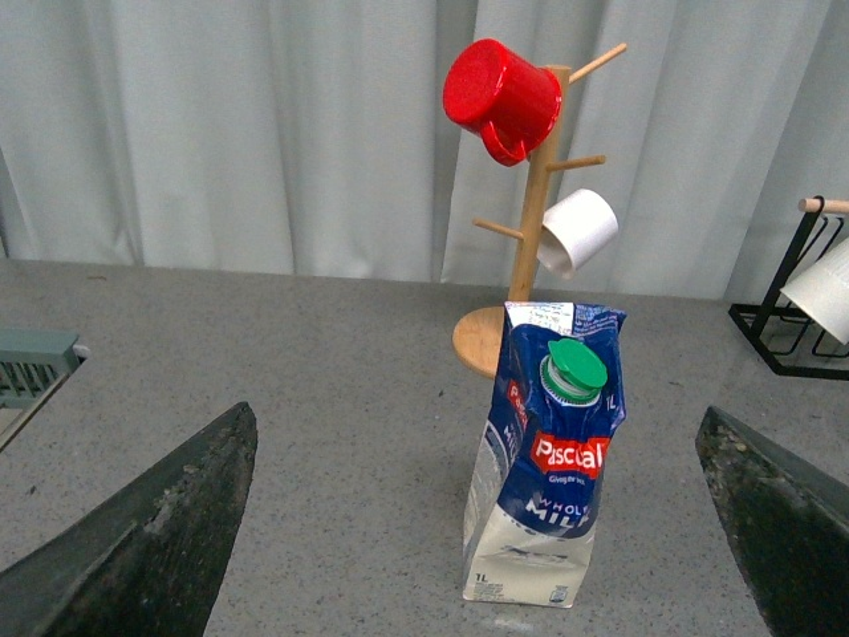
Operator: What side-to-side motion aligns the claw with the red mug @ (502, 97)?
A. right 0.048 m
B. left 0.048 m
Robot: A
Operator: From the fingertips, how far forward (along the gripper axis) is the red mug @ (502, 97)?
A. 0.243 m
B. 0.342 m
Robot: B
